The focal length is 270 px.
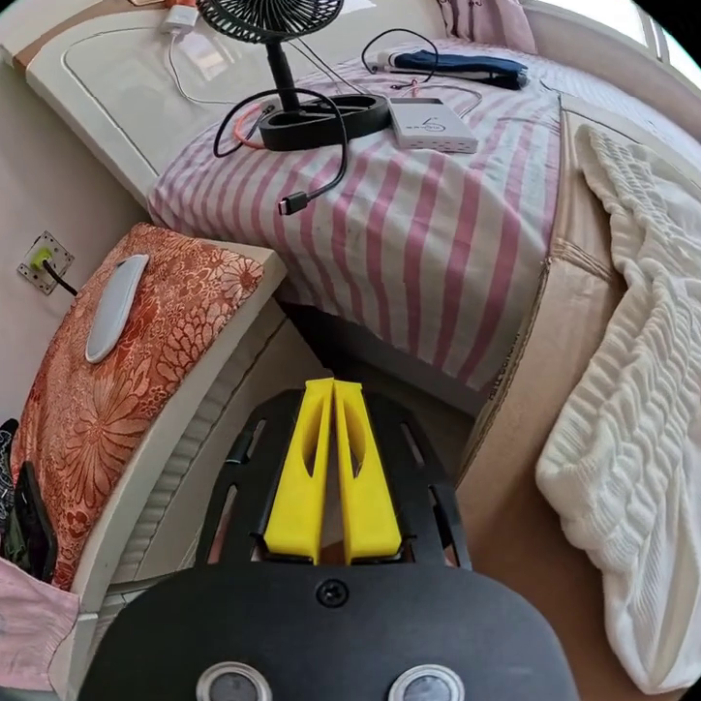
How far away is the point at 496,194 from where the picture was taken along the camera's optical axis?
9.66 inches

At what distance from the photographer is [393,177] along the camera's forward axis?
0.962 ft

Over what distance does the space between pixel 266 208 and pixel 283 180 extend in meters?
0.048

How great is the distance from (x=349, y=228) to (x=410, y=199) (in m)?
0.077

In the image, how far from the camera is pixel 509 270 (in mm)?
243

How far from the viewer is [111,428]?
9.51 inches

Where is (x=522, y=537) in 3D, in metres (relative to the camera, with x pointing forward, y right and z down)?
(0.112, 0.100, 0.099)

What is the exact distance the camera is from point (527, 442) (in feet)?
0.443

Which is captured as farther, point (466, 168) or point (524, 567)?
point (466, 168)

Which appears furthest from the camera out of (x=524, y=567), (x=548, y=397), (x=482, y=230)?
(x=482, y=230)

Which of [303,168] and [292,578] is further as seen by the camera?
[303,168]

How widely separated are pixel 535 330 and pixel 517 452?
85 millimetres

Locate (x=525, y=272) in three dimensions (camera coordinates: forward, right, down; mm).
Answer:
(234, 171, -79)

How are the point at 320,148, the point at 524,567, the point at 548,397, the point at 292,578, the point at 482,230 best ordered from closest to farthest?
the point at 292,578, the point at 524,567, the point at 548,397, the point at 482,230, the point at 320,148

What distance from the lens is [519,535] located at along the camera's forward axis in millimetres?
113

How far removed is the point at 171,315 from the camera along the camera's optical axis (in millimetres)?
299

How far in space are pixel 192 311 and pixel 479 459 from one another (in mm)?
325

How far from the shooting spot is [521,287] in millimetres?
240

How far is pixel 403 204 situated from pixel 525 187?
15.1 cm

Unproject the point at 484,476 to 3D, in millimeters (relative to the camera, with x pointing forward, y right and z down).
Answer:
(134, 78, 69)

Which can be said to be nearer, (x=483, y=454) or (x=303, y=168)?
(x=483, y=454)

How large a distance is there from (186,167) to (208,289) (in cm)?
39.3

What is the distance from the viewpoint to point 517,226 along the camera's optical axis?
23.4cm
